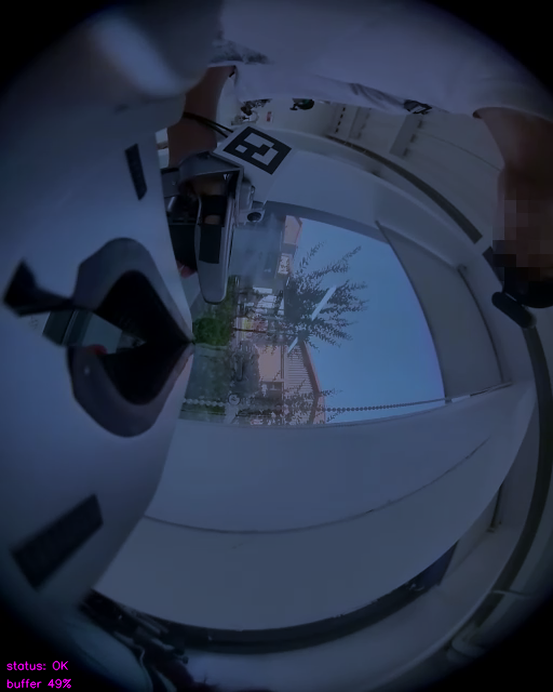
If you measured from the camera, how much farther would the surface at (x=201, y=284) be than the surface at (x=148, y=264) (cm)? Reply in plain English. 9 cm farther.
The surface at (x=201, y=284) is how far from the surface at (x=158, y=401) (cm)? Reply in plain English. 12 cm or so.
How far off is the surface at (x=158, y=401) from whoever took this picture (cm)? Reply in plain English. Somewhere near 6 cm.
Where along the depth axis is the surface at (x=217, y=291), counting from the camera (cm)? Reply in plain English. The surface at (x=217, y=291) sits about 15 cm away.
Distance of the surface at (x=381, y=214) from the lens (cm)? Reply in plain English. Depth: 52 cm.
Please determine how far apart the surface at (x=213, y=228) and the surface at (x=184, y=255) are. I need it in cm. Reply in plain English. Close to 7 cm.
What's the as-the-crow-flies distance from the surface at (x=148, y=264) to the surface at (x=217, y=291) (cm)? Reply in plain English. Somewhere around 10 cm.
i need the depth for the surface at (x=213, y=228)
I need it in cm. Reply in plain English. It's 12 cm away.
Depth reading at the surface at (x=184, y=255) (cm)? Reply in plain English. Depth: 17 cm.
